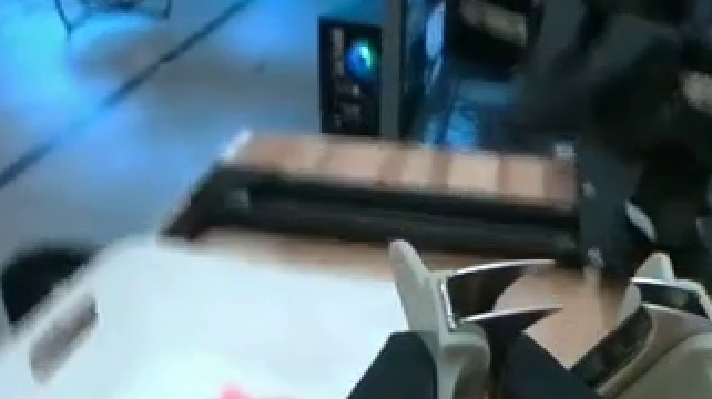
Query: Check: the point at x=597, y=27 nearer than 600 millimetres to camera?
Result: yes
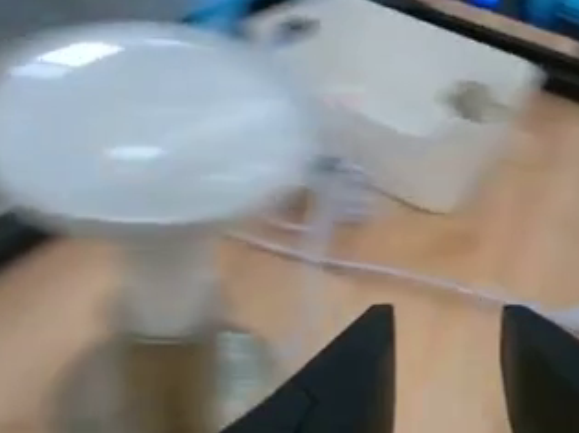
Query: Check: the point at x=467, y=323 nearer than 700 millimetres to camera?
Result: yes
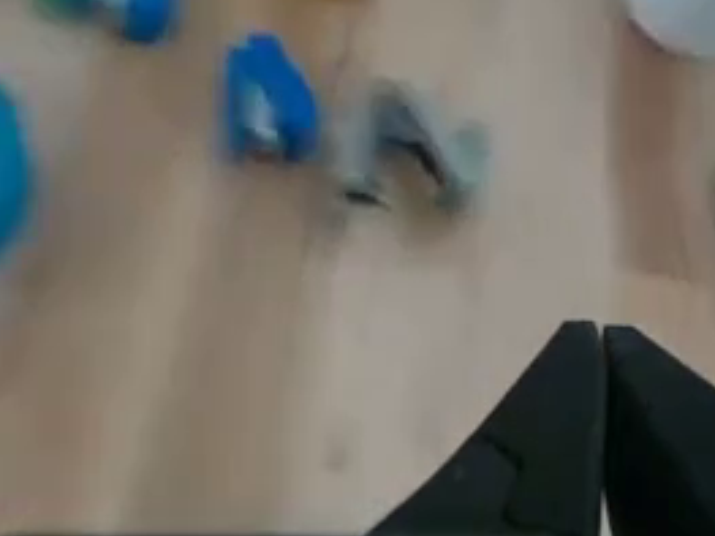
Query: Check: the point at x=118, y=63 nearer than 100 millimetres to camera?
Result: no
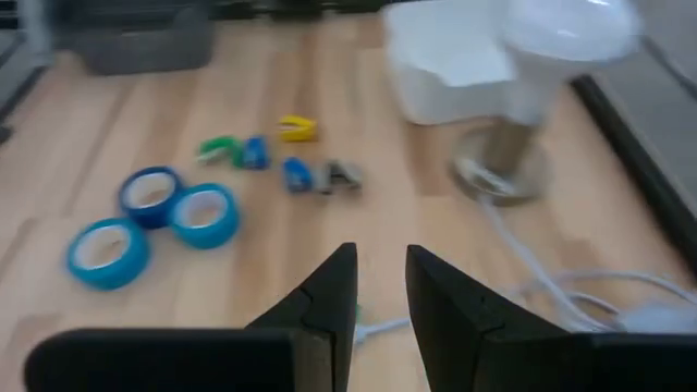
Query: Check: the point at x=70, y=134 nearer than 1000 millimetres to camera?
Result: yes
